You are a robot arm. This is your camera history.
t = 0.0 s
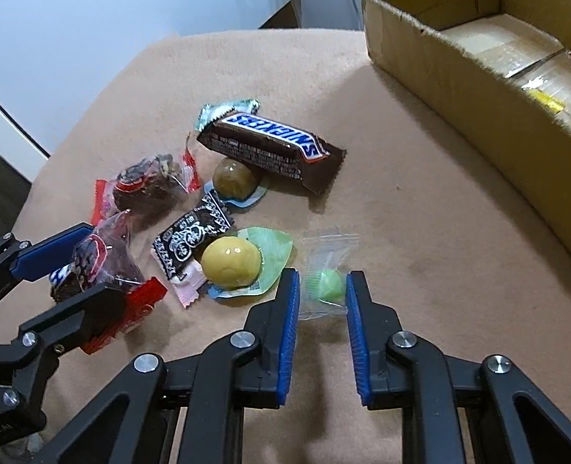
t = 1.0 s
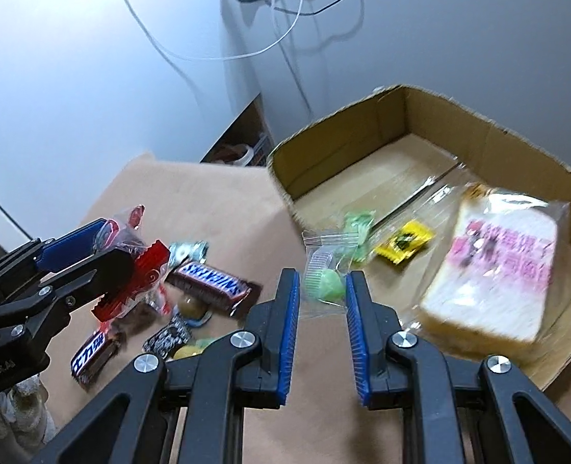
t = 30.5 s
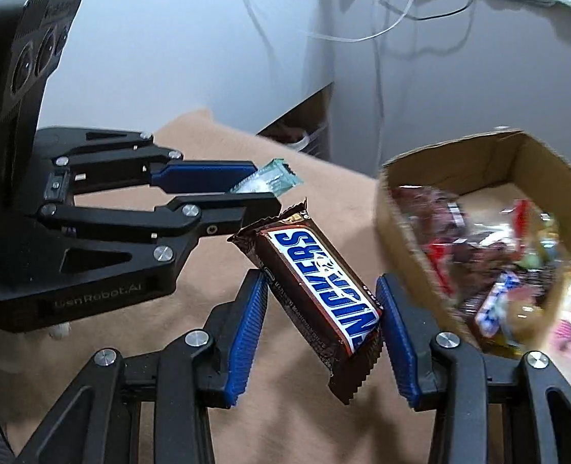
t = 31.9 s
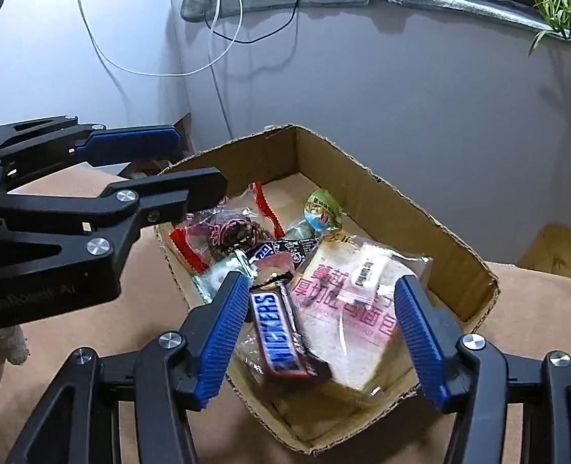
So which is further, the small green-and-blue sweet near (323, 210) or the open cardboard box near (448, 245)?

The small green-and-blue sweet sits farther back.

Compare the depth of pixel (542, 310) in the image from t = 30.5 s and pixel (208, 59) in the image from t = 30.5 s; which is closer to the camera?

Pixel (542, 310) in the image from t = 30.5 s is closest.

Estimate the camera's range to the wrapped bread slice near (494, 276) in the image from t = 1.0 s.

Around 161 mm.

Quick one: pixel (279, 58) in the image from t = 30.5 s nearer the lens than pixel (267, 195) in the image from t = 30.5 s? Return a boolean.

false

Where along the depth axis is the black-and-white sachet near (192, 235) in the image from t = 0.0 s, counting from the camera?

The camera is 164 mm from the black-and-white sachet near (192, 235) in the image from t = 0.0 s.

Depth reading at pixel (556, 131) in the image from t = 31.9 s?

Roughly 428 mm from the viewpoint.

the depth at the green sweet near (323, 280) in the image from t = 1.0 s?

I'd say 117 mm.

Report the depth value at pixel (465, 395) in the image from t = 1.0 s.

It's 64 mm away.

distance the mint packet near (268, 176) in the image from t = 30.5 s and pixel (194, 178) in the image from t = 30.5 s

Best guess: 41 mm.

